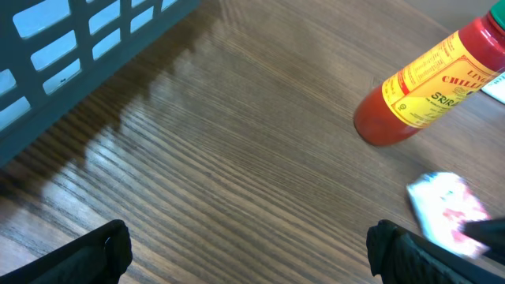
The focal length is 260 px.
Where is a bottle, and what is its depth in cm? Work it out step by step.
Pixel: (430, 75)
Edges: (423, 55), (456, 103)
Size in the image = sqrt((456 - 423)^2 + (103 - 55)^2) = 58 px
Real size: about 5.0 cm
Depth = focal length * real size / size in the image = 260 * 5.0 / 58 = 22.4 cm
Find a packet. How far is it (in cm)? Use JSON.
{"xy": [450, 203], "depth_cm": 24.1}
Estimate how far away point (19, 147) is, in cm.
16.7
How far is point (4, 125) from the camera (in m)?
0.138
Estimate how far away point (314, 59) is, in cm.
32.2
